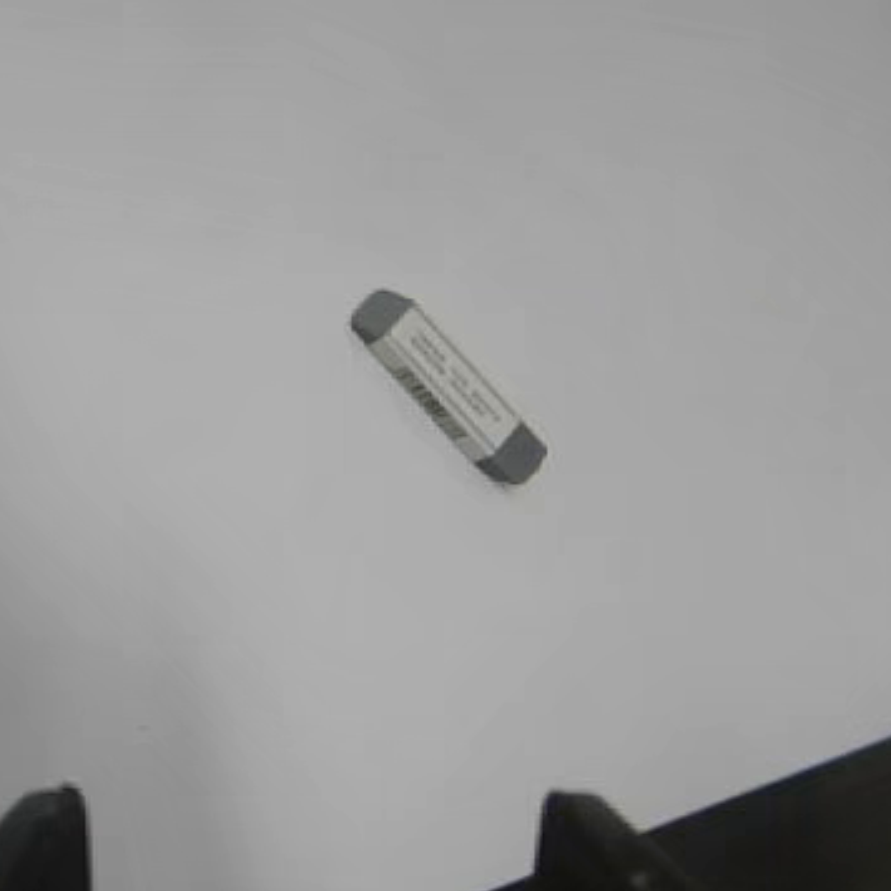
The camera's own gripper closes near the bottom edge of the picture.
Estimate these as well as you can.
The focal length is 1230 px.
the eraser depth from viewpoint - 33 cm
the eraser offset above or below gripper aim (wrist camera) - 1 cm up
